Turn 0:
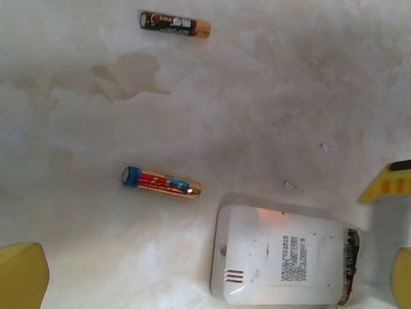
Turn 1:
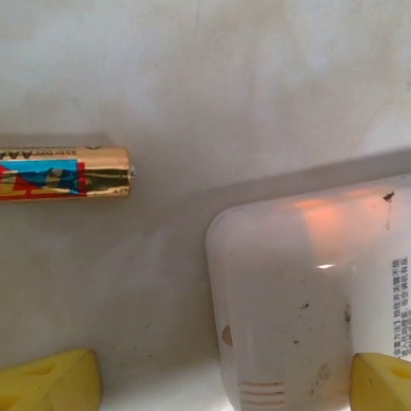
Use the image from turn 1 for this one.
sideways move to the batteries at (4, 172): 1.5 inches to the left
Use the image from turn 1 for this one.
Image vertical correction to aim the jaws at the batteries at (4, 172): Up
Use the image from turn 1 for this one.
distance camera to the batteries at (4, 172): 2.8 inches
